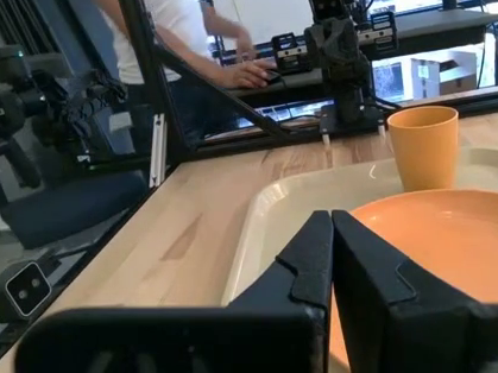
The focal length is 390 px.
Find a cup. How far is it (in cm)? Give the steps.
Location: (415, 152)
Edge pixels: (422, 107), (427, 189)
Span in the image = sqrt((427 - 422)^2 + (189 - 107)^2) = 82 px
Physical span: about 10.0 cm
Depth = focal length * physical span / span in the image = 390 * 10.0 / 82 = 47.6 cm
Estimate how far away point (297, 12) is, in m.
3.311
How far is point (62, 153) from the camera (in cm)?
85.6
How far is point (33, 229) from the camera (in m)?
1.498
